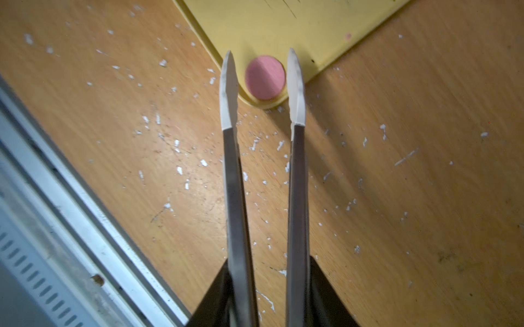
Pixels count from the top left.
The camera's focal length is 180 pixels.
To line the gripper up with the yellow tray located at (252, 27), it needs to move 1.6 centimeters left.
To line the gripper up with the round pink cookie, it needs to move 0.2 centimeters left.
Looking through the camera, the yellow tray is about 19.6 centimeters away.
